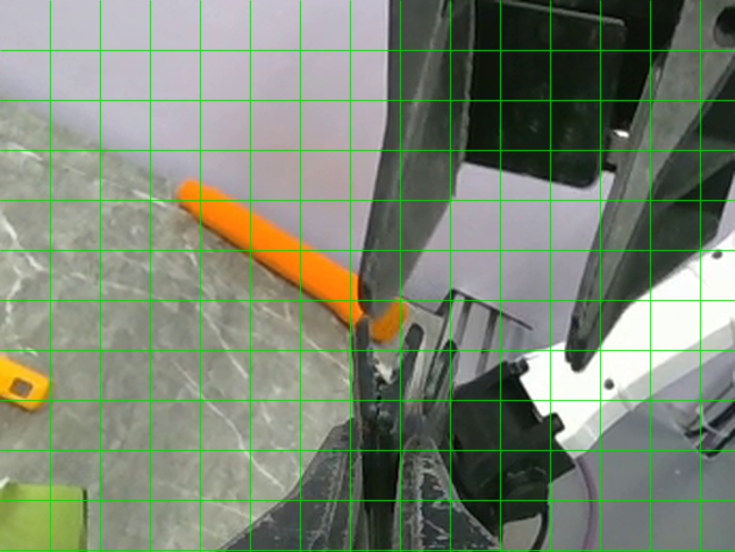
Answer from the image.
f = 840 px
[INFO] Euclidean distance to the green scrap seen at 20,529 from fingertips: 21.3cm
